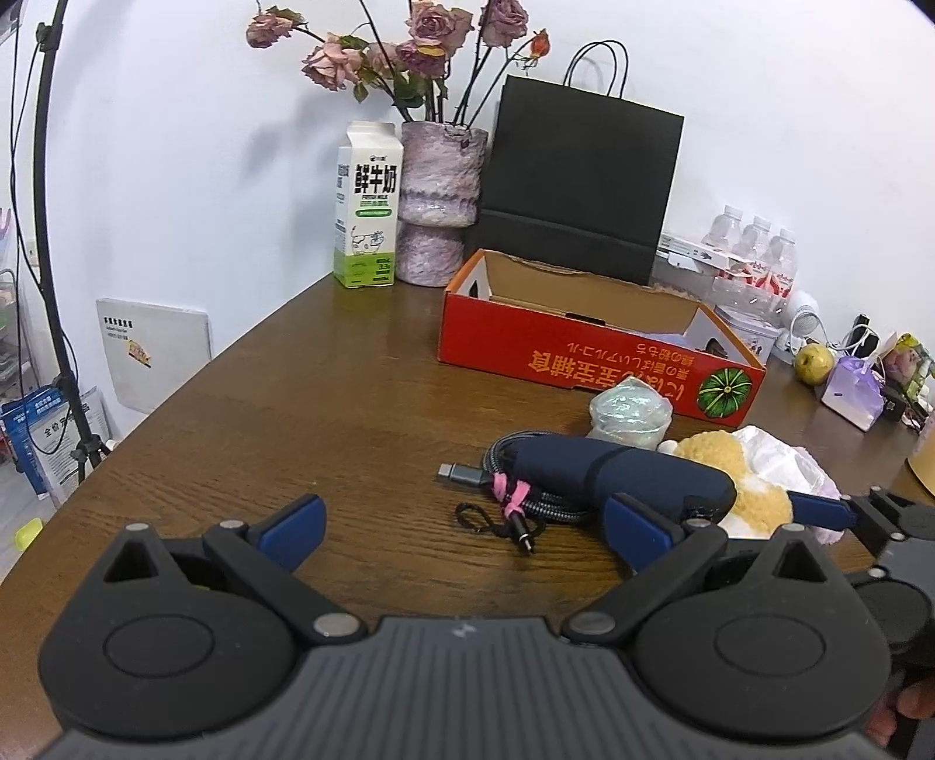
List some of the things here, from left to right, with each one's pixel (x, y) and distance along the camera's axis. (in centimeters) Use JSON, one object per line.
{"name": "pink artificial flower", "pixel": [329, 65], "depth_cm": 38.1}
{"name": "milk carton", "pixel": [370, 161], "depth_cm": 50.2}
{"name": "pink artificial flower", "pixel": [374, 57], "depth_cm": 48.8}
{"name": "pink artificial flower", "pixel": [426, 61], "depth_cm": 40.7}
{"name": "pink artificial flower", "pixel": [430, 24], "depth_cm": 36.3}
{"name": "purple flower vase", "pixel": [442, 163], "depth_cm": 52.7}
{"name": "red cardboard box", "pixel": [503, 314], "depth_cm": 38.4}
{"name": "pink artificial flower", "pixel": [505, 21], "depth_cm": 37.0}
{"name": "black braided cable", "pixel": [542, 504], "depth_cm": 24.8}
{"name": "black paper bag", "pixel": [572, 178], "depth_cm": 52.7}
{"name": "plastic water bottle", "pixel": [724, 233], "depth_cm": 60.1}
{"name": "plastic water bottle", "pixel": [753, 245], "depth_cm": 59.1}
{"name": "yellow plush toy", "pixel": [761, 506], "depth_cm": 20.6}
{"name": "plastic water bottle", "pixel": [783, 253], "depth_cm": 58.8}
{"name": "yellow pear", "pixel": [814, 362], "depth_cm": 52.8}

